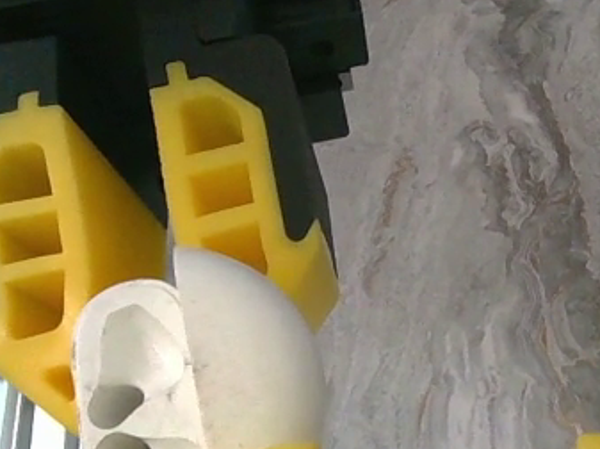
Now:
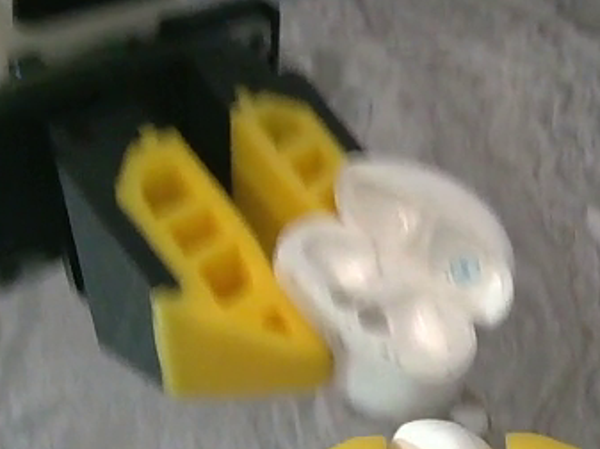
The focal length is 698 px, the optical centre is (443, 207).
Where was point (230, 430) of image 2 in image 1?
[410, 352]
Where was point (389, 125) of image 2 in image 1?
[584, 57]
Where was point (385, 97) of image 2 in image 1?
[585, 21]
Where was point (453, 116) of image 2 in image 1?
out of view
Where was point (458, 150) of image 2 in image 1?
out of view
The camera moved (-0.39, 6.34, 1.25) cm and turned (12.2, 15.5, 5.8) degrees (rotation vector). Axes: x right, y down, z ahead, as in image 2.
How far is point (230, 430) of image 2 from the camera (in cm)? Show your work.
Same point in image 1: (410, 352)
Lens distortion: small
Without the rotation = (410, 352) rotated by (-12.2, -15.5, -5.8) degrees = (228, 543)
Disparity in y = 543 - 430 = 113 px
Pixels from centre = 543 - 207 = 336 px
Depth = (focal length * move down - pixels from centre * move ahead) / disparity = (698 * 6.34 - 336 * 1.25) / 113 = (4425.32 - 420) / 113 = 4005.32 / 113 = 35.4 cm
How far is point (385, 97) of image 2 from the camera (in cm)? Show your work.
Same point in image 1: (585, 21)
Lens distortion: small
Without the rotation = (585, 21) rotated by (-12.2, -15.5, -5.8) degrees = (381, 173)
Disparity in y = 173 - 97 = 76 px
Pixels from centre = 173 - 207 = -34 px
Depth = (focal length * move down - pixels from centre * move ahead) / disparity = (698 * 6.34 - (-34) * 1.25) / 76 = (4425.32 - (-42.5)) / 76 = 4467.82 / 76 = 58.8 cm
